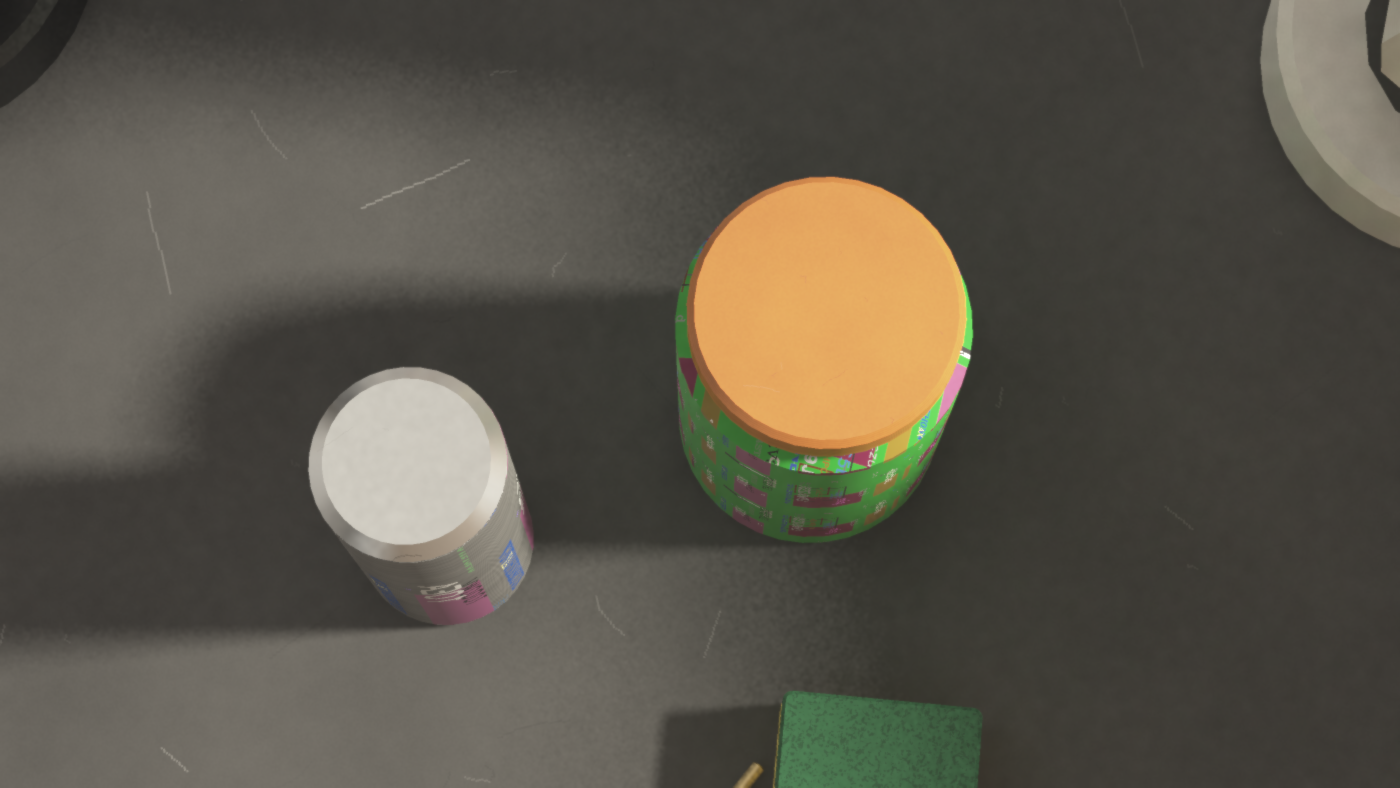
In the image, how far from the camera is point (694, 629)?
0.916m

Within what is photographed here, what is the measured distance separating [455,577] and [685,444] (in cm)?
10.5

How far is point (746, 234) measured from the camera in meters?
0.794

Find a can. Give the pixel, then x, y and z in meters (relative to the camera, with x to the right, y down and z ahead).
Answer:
(423, 494), at (-0.073, 0.027, 0.789)

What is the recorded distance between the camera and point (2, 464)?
92.7 cm

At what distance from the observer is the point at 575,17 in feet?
3.142

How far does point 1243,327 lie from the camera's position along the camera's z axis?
0.936 meters

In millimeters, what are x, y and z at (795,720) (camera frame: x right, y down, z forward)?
(28, 96, 875)

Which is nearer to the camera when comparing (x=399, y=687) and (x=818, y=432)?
(x=818, y=432)

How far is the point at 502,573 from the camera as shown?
34.28 inches

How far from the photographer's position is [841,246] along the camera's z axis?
0.794 meters

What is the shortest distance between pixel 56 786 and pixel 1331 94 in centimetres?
44.3

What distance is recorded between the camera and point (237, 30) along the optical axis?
0.957 m

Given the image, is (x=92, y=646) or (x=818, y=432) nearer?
(x=818, y=432)

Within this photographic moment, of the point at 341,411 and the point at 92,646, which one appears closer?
the point at 341,411

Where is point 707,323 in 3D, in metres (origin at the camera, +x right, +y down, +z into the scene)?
(0.002, -0.019, 0.789)

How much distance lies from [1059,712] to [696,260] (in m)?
0.200

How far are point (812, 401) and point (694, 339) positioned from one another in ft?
0.116
